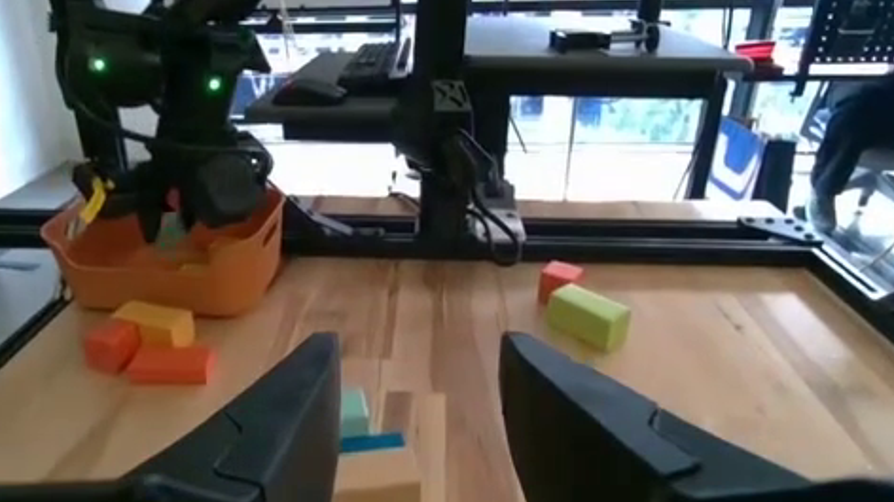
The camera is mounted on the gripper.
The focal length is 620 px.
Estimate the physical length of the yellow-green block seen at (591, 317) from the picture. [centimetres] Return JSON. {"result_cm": 6.6}
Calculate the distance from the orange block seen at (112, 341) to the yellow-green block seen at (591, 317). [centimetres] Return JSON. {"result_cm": 38.1}
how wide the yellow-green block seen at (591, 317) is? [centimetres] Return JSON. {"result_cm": 3.9}
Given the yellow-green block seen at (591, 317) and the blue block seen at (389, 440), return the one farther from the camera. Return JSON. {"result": "yellow-green block"}
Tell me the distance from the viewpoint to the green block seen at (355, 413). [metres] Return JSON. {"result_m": 0.395}
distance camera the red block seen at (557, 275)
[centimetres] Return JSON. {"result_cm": 55.3}
